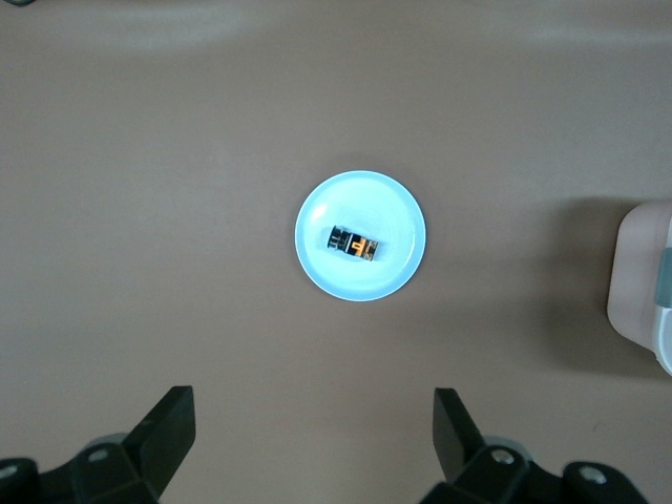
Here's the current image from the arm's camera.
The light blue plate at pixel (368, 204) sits 448 mm from the gripper's fingertips.
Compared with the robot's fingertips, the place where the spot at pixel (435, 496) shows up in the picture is lower.
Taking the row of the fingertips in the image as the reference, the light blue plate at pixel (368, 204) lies above it.
